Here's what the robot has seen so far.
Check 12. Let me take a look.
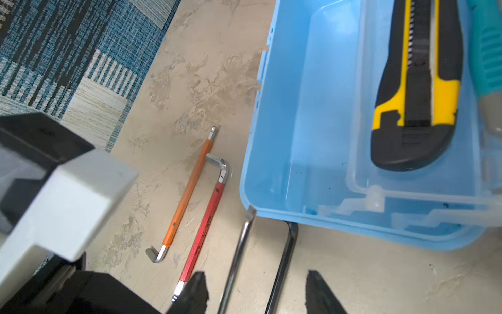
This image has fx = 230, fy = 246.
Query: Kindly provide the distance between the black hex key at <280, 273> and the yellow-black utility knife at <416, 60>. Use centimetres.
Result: 19.5cm
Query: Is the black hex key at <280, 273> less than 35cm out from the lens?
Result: yes
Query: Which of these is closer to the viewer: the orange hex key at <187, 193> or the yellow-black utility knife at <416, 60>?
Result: the yellow-black utility knife
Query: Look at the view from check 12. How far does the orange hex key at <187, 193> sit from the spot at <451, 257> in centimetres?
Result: 29.8cm
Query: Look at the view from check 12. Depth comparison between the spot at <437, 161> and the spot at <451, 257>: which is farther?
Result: the spot at <451, 257>
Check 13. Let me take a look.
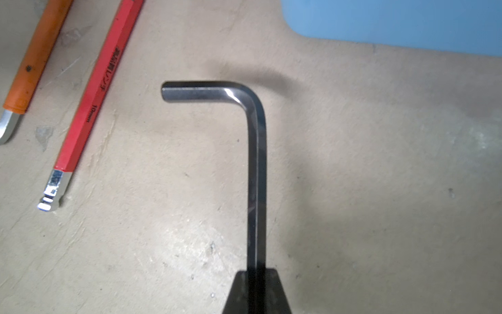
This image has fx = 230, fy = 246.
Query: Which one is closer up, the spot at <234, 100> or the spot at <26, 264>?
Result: the spot at <234, 100>
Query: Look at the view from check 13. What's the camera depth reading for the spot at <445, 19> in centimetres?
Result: 9.1cm
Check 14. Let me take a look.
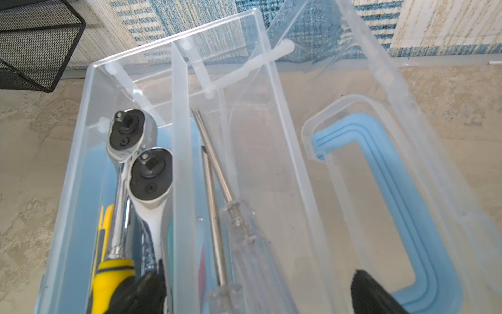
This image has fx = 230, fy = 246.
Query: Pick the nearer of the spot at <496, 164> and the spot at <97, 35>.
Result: the spot at <496, 164>
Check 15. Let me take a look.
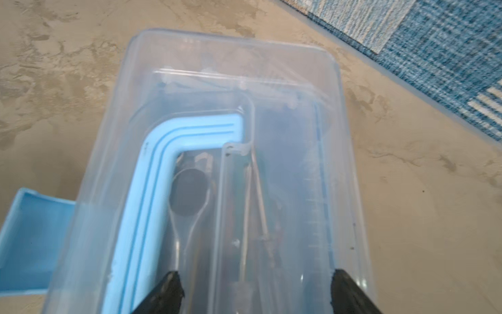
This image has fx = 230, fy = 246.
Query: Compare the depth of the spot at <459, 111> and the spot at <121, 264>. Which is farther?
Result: the spot at <459, 111>
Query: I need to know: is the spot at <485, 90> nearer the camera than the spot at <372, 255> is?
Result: no
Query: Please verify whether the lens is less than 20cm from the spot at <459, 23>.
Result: no
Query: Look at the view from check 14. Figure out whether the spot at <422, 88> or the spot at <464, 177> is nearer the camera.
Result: the spot at <464, 177>
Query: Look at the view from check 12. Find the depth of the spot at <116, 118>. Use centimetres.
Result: 63.3cm
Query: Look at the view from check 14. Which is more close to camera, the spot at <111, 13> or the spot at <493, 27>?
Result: the spot at <493, 27>
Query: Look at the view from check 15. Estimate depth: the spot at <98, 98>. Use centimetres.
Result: 27.1cm
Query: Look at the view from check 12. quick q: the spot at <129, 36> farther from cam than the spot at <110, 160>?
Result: yes
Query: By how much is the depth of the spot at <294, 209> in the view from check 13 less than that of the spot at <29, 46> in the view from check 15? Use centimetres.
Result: 16.4cm
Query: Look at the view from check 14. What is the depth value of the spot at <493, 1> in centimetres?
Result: 25.0cm
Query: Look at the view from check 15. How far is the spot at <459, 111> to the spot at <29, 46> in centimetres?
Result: 59.2cm
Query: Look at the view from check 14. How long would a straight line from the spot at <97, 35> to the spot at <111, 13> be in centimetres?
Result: 6.6cm
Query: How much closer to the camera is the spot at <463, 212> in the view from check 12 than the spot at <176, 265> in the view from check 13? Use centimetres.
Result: 3.8cm
